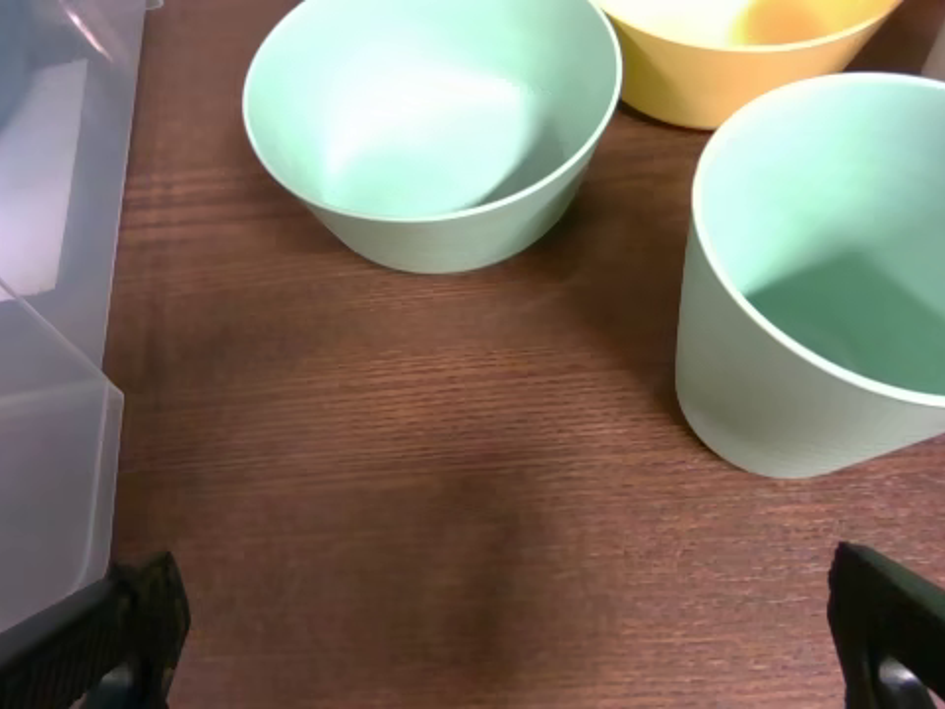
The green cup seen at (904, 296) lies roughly 139mm from the fingertips.
